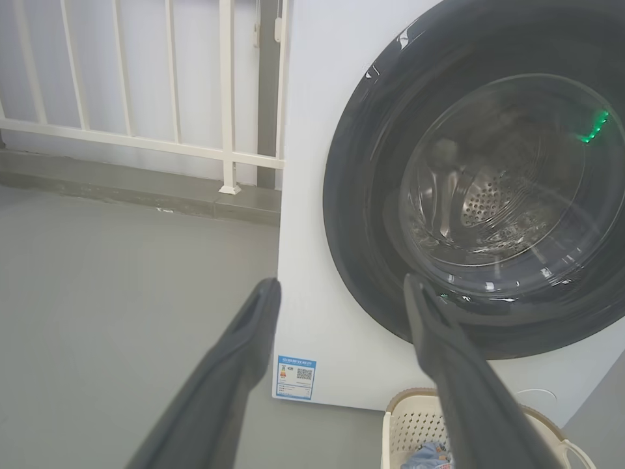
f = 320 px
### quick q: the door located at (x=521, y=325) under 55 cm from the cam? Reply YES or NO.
YES.

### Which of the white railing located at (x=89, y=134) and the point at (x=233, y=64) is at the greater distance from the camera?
The white railing located at (x=89, y=134).

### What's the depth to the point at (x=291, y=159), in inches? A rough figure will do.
15 in.

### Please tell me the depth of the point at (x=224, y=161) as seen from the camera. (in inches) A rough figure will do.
45 in.

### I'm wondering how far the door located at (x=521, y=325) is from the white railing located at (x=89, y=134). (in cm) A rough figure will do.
136 cm.

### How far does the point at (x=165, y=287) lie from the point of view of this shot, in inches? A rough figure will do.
33 in.

